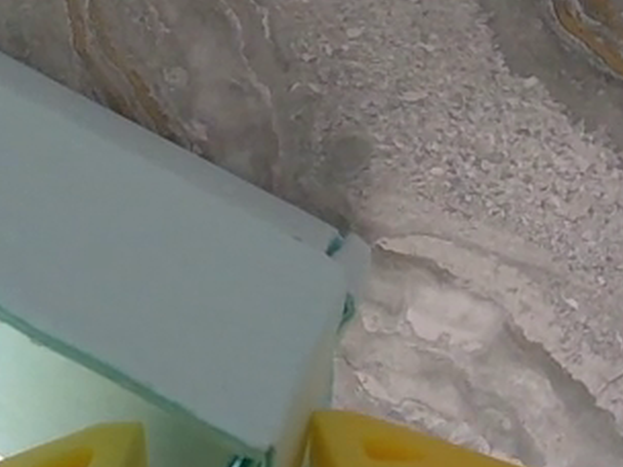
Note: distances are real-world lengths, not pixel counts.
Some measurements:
distance between point [523, 234] and point [445, 359] ... 1.5 inches
depth at point [445, 359] ... 8.7 inches
point [472, 371] depth (from camera) ... 8.7 inches
